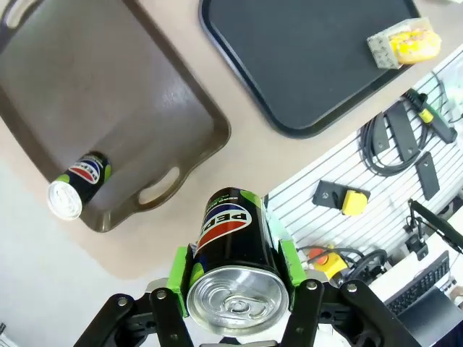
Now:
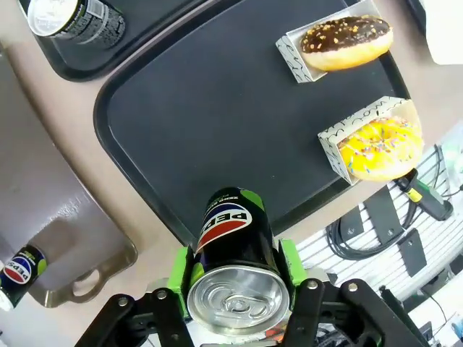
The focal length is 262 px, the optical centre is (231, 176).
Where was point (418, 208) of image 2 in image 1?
[429, 132]
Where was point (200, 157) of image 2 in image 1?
[286, 47]
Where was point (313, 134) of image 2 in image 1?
[363, 40]
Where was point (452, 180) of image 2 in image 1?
[453, 111]
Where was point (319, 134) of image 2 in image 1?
[368, 38]
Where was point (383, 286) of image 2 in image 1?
[411, 199]
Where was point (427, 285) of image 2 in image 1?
[440, 214]
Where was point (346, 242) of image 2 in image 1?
[377, 155]
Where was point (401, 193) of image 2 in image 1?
[415, 116]
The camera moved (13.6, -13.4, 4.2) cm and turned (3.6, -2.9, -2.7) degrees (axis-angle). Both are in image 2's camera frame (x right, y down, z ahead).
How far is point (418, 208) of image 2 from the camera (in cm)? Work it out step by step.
Same point in image 1: (429, 132)
Lens distortion: too large to triangulate
Depth by eye ~ 50.3 cm
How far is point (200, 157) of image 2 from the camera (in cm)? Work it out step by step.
Same point in image 1: (286, 47)
Lens distortion: too large to triangulate
Depth by eye ~ 29.4 cm
